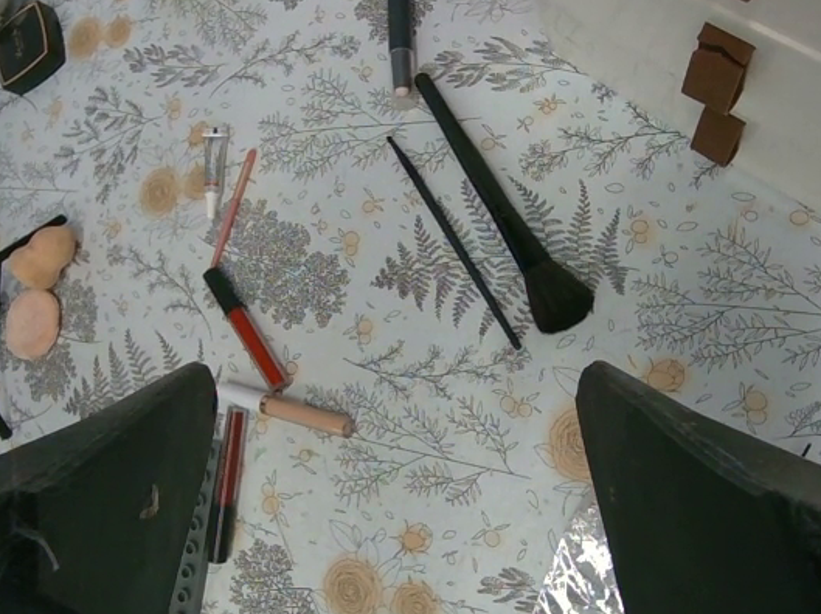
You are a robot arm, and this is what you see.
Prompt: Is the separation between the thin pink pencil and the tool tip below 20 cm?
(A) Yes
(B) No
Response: B

